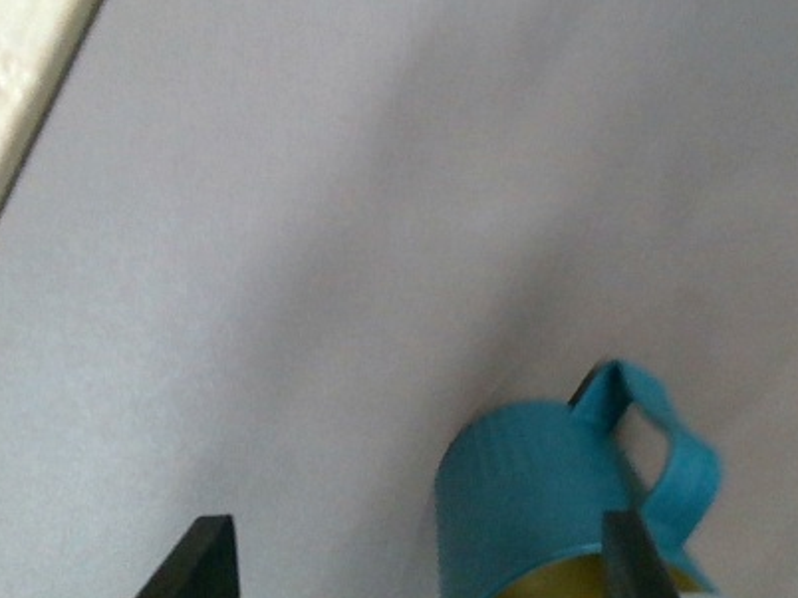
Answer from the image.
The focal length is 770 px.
**Question:** Fingertips to the teal cup, what's the distance?
**Answer:** ~7.9 cm

